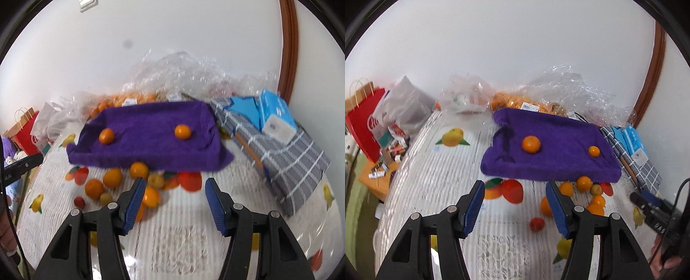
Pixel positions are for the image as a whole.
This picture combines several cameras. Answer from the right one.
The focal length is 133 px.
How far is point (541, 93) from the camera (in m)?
0.45
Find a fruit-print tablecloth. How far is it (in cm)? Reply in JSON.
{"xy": [435, 172], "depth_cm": 23.1}
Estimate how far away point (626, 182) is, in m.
0.29
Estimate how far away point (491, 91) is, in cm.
38.2
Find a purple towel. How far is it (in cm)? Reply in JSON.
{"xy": [560, 138], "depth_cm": 37.1}
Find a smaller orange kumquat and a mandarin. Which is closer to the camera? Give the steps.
Smaller orange kumquat: at (594, 151), depth: about 32.3 cm
Mandarin: at (531, 144), depth: about 29.1 cm
Comparison: 29.1 < 32.3
Closer: mandarin
